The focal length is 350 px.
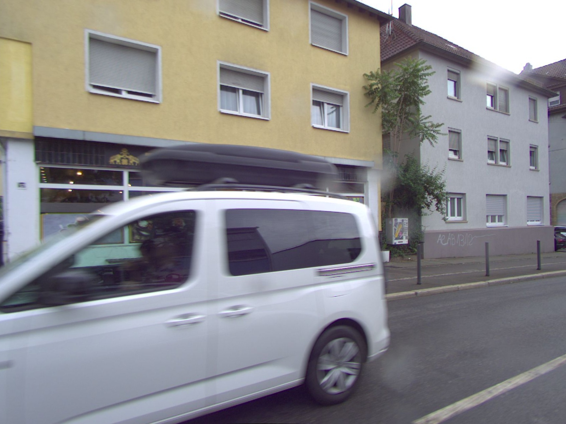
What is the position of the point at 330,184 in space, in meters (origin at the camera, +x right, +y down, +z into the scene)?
(0.49, -0.27, 3.60)

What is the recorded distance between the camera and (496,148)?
1970 cm

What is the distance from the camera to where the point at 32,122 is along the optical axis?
25.2 ft

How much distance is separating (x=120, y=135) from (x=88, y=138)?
30.2 inches

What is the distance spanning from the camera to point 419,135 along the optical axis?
14.7 metres

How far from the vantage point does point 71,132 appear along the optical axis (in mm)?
7965

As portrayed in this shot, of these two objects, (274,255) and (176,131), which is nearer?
(274,255)

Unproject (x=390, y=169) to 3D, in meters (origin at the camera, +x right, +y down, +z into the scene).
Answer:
(4.47, -1.70, 14.79)

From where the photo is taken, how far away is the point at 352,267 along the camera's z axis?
3.15 meters

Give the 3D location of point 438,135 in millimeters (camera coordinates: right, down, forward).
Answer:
(7273, -3463, 16751)

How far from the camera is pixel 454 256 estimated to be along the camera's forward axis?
15.7 meters

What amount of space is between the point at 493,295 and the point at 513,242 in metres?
15.4

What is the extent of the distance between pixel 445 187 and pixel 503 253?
4679mm

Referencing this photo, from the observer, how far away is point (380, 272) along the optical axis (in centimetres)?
336

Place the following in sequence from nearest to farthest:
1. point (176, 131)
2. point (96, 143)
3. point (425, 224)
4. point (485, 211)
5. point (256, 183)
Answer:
1. point (256, 183)
2. point (96, 143)
3. point (176, 131)
4. point (425, 224)
5. point (485, 211)

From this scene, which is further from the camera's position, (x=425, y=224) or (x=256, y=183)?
(x=425, y=224)

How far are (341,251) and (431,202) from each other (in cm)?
1469

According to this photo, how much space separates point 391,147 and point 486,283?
23.3ft

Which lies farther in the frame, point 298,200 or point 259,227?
point 298,200

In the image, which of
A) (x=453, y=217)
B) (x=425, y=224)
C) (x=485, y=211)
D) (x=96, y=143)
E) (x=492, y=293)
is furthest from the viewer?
(x=485, y=211)

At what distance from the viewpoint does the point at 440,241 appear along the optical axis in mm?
16464

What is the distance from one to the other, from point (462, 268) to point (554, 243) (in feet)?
59.8

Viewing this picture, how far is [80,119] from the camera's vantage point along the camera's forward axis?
823 centimetres
